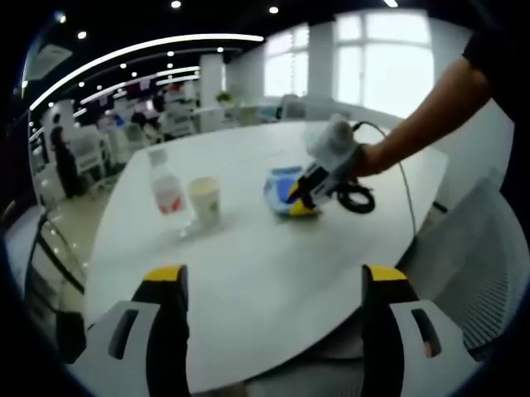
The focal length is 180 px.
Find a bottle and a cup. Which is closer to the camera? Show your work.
Bottle: pixel (170, 198), depth ≈ 26.1 cm
Cup: pixel (203, 189), depth ≈ 31.4 cm
Compare the depths: 26.1 < 31.4
Answer: bottle
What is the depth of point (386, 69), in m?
1.646
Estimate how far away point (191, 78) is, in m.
4.458
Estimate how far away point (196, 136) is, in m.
1.031
